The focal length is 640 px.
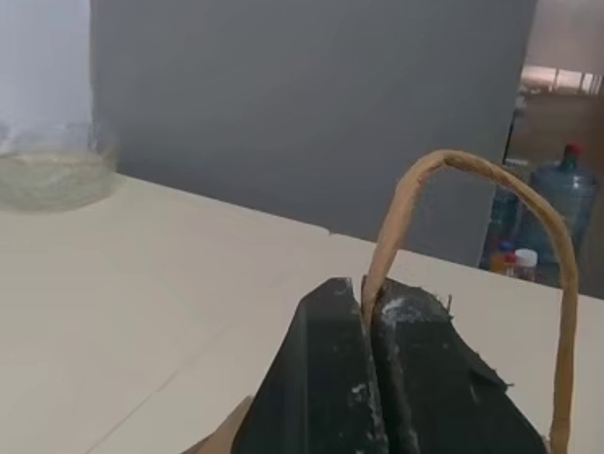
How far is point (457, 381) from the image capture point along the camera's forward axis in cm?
6.8

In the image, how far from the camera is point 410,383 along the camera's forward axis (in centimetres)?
6.7

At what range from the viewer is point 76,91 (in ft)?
2.775

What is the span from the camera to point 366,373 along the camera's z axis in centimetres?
6.8

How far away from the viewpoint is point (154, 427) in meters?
0.388

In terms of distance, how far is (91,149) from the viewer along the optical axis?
805mm

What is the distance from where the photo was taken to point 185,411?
1.328 feet

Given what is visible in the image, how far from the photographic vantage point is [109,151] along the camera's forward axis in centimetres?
72.4
